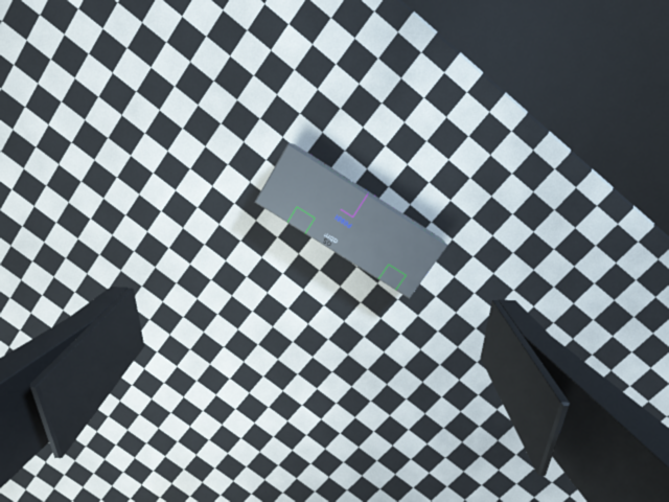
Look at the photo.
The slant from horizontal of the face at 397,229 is 0°.
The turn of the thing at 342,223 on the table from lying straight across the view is 32°.
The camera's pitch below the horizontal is 76°.
